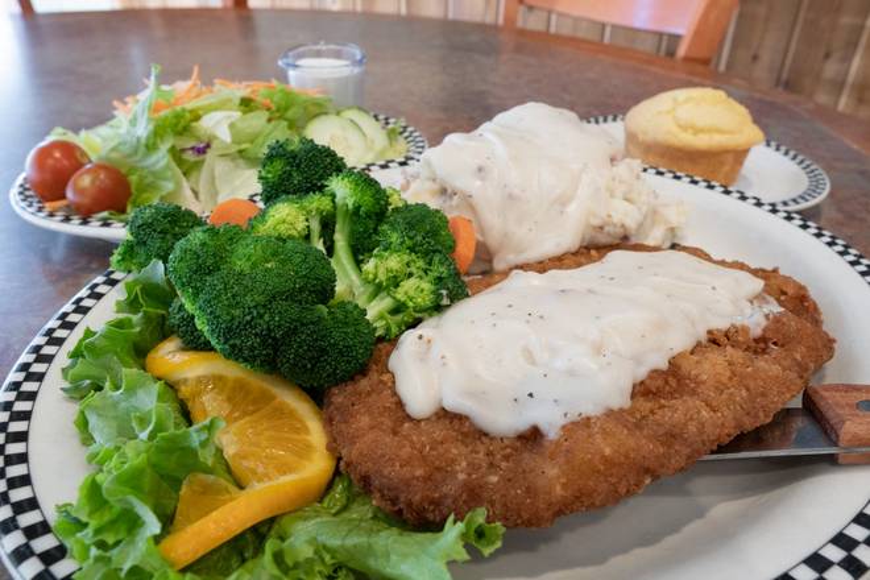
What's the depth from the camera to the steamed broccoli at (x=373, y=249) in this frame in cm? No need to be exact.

37 centimetres.

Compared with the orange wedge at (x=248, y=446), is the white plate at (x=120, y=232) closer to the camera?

No.

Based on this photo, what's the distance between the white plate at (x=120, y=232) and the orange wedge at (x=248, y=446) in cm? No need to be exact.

19 centimetres.

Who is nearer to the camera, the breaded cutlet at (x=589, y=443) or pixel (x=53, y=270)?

The breaded cutlet at (x=589, y=443).

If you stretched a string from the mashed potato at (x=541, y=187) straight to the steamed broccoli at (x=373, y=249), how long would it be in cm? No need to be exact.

8 centimetres.

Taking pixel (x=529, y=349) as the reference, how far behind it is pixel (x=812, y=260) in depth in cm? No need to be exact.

8 centimetres.

